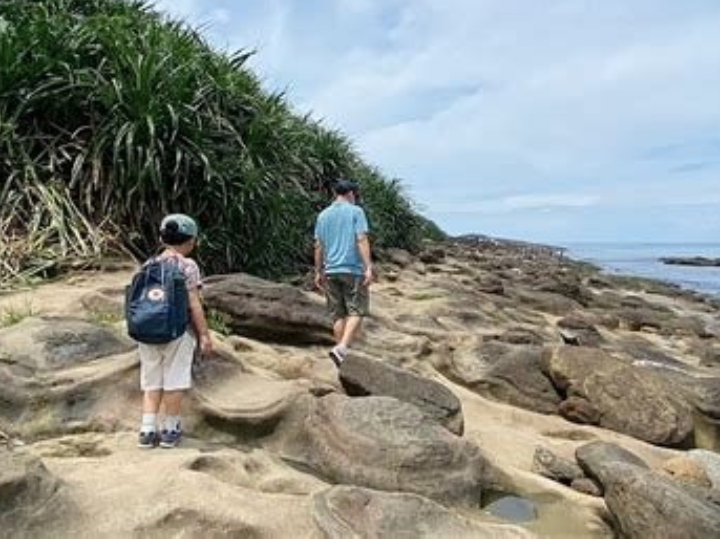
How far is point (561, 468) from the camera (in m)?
3.100
